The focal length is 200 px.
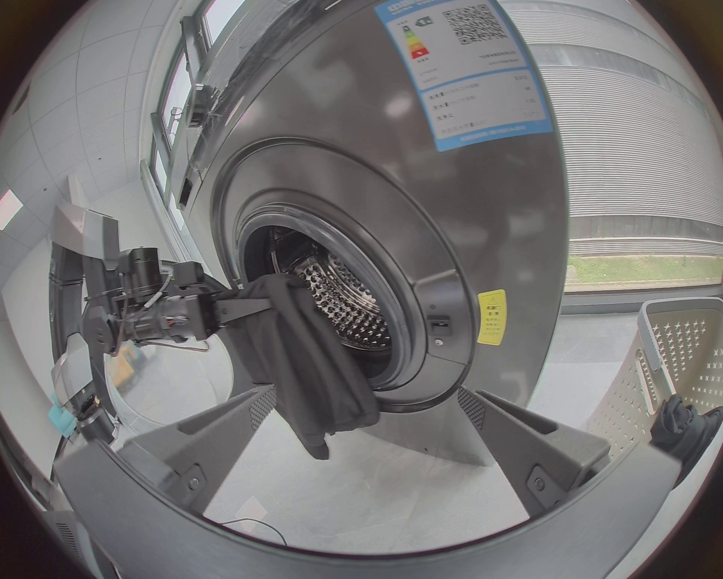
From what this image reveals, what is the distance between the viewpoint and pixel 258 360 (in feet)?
0.774

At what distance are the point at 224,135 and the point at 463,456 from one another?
26.75 inches

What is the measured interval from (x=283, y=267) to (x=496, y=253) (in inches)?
16.59

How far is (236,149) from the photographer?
161 mm

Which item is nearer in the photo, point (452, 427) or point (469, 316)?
point (469, 316)

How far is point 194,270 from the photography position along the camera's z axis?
0.208m

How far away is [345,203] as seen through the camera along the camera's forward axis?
6.00 inches

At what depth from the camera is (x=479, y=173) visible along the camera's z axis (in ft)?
0.295

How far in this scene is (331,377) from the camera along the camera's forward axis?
244 mm

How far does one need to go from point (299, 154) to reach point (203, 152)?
0.183 m

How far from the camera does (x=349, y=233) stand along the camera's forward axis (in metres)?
0.170

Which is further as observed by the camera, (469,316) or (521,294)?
(469,316)

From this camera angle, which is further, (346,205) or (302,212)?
(302,212)

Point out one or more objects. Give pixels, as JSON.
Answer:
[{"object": "dark cloth", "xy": [681, 430]}]

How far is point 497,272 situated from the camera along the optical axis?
115 millimetres

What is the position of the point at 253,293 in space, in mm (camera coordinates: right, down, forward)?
(-141, 6, 233)

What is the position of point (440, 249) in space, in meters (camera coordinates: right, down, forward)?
(0.055, -0.028, 0.131)

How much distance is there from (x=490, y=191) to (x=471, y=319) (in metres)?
0.098
